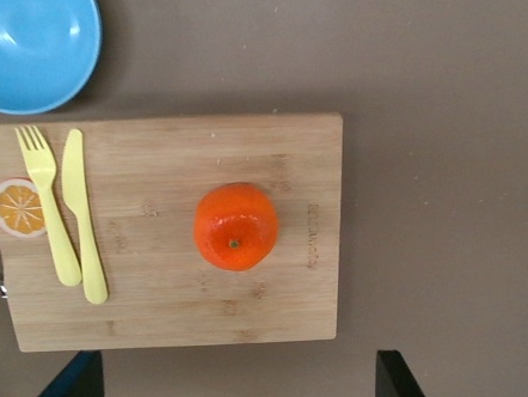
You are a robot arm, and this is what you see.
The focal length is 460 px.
With the camera turning rightward, would whatever is at the centre of the current view leave the shot earlier or later than the wooden cutting board at pixel 151,168?
later
A person stands in front of the camera, facing it. Which of their hands, left or right, is farther from the wooden cutting board at pixel 151,168?
left
